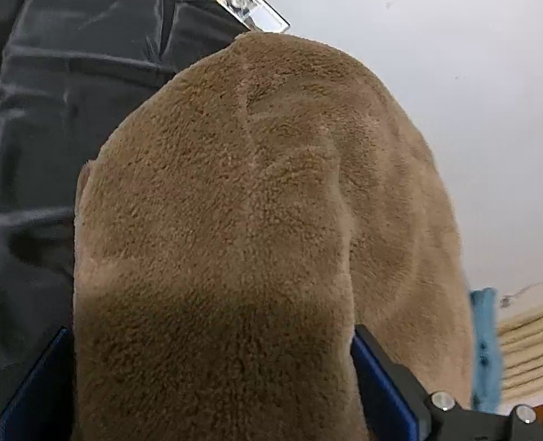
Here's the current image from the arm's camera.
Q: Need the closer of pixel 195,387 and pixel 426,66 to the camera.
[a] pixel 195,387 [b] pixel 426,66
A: a
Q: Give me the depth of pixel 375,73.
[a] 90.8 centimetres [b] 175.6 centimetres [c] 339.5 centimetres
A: a
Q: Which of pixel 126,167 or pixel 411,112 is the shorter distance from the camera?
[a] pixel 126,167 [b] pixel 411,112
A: a
